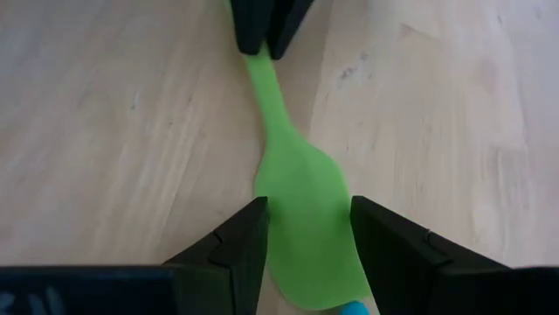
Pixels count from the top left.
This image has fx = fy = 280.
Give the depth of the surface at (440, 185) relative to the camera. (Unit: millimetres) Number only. 144
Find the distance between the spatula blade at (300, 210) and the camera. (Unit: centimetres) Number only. 11.5
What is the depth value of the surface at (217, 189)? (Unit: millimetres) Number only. 112
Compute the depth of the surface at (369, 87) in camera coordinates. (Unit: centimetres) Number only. 15.4
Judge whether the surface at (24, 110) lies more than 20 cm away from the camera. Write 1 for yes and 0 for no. 0
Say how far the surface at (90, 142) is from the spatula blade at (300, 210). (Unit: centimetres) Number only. 8.4
